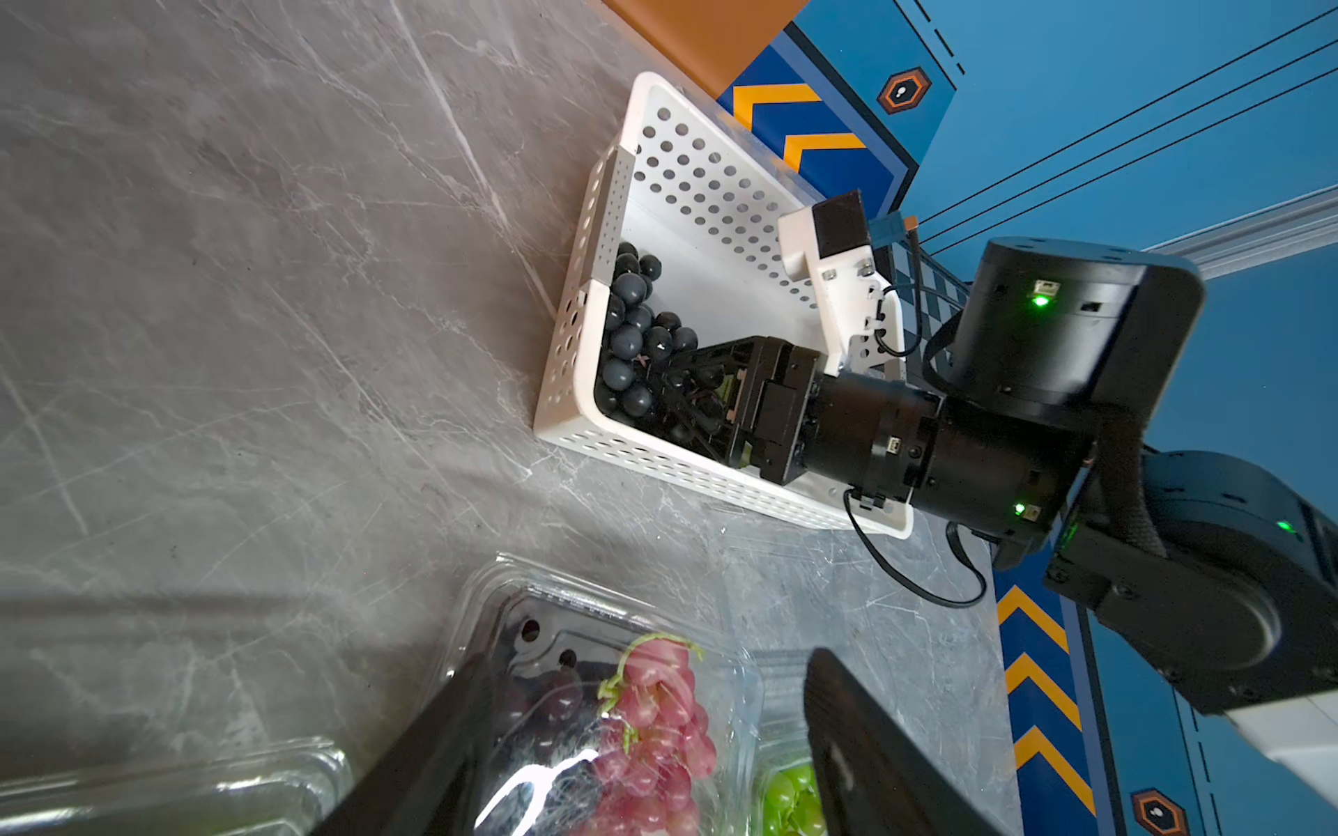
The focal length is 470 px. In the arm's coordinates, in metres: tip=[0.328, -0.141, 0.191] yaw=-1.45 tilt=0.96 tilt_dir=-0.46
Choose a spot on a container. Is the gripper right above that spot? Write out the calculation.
Container: at (555, 628)
Spot straight below the gripper: (477, 621)
Error right in the image ≈ 0.028 m
Error up in the image ≈ -0.003 m
Image right, in the arm's axes = (cos(yaw), sin(yaw)) = (cos(-1.45), sin(-1.45)) = (0.121, -0.993)
Image up, in the arm's axes = (-sin(yaw), cos(yaw)) = (0.993, 0.121)
Move = error right × image right + error up × image up = 0.028 × (0.121, -0.993) + (-0.003) × (0.993, 0.121) = (0.000, -0.028) m
Target = tip + move = (0.328, -0.141) + (0.000, -0.028) = (0.328, -0.169) m
Distance to move = √(0.000² + (-0.028)²) = 0.028 m
Lined up (within 0.02 m)? 0.028 ≥ 0.02, so no
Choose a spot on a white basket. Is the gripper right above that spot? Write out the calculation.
White basket: at (708, 224)
Spot straight below the gripper: (477, 621)
Error right in the image ≈ 0.165 m
Error up in the image ≈ 0.261 m
Image right, in the arm's axes = (cos(yaw), sin(yaw)) = (cos(-1.45), sin(-1.45)) = (0.121, -0.993)
Image up, in the arm's axes = (-sin(yaw), cos(yaw)) = (0.993, 0.121)
Move = error right × image right + error up × image up = 0.165 × (0.121, -0.993) + 0.261 × (0.993, 0.121) = (0.279, -0.132) m
Target = tip + move = (0.328, -0.141) + (0.279, -0.132) = (0.607, -0.273) m
Distance to move = √(0.279² + (-0.132)²) = 0.309 m
Lined up (within 0.02 m)? 0.309 ≥ 0.02, so no
